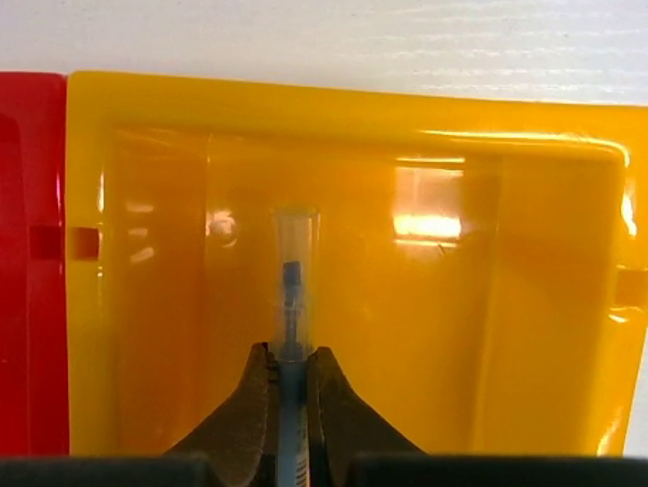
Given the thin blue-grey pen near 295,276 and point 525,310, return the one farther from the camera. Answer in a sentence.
Comparing point 525,310 and the thin blue-grey pen near 295,276, the more distant object is point 525,310.
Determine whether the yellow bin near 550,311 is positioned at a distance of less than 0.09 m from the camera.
no
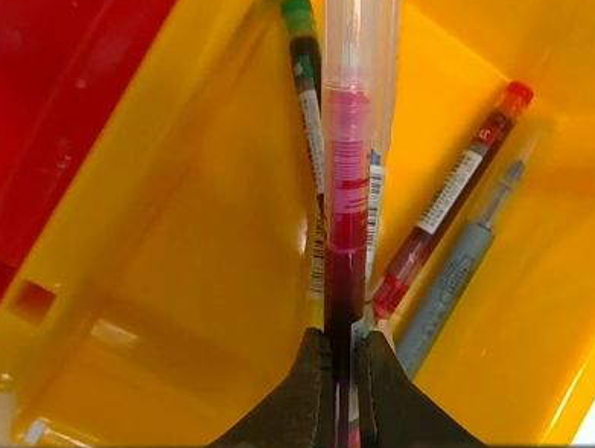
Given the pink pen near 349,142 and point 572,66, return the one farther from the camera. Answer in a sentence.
Comparing point 572,66 and the pink pen near 349,142, the more distant object is point 572,66.
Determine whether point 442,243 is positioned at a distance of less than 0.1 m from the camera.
no
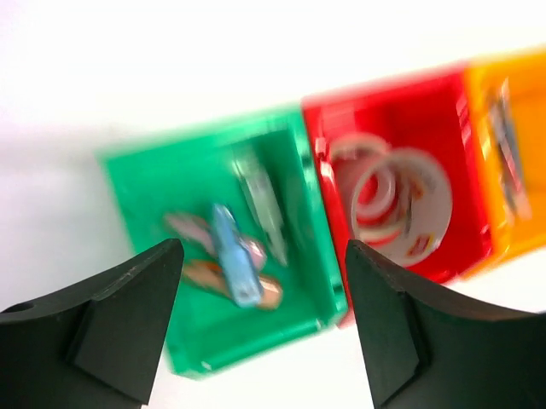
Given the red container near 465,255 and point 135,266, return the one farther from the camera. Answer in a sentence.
Comparing point 135,266 and the red container near 465,255, the more distant object is the red container near 465,255.
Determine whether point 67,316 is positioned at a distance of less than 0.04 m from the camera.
no
